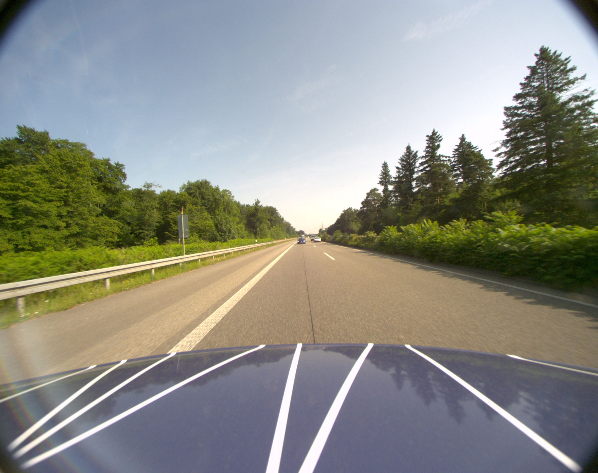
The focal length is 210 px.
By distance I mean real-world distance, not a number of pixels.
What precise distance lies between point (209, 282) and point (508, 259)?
10523 mm

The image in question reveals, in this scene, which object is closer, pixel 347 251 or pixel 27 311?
pixel 27 311

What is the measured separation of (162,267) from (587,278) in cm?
1331

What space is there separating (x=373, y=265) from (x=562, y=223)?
33.8 m

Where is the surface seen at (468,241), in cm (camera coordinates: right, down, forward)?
(705, 12, 879)

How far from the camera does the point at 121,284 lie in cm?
767

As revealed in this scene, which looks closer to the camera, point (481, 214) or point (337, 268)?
point (337, 268)

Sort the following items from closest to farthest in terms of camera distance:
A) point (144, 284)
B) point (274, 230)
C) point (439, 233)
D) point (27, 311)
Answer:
point (27, 311) → point (144, 284) → point (439, 233) → point (274, 230)

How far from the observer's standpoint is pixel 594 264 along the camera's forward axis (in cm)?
483

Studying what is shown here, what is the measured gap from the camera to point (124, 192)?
174ft

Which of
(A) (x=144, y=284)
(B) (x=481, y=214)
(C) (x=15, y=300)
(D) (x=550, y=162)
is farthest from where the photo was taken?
(B) (x=481, y=214)

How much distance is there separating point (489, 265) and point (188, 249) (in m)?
14.9

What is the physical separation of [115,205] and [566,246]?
72272mm

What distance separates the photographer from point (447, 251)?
977cm

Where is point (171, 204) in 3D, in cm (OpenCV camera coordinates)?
(-3512, -943, 5750)

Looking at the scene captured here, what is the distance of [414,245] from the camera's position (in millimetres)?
13043

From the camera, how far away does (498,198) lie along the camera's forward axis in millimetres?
31686

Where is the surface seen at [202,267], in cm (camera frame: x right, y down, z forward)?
(-557, 163, 1198)

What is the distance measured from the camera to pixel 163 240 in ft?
186

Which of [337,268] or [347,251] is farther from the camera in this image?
[347,251]

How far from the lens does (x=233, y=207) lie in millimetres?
66898

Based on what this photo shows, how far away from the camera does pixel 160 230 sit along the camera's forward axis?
63.4 meters

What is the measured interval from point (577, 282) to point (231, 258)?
16.8m
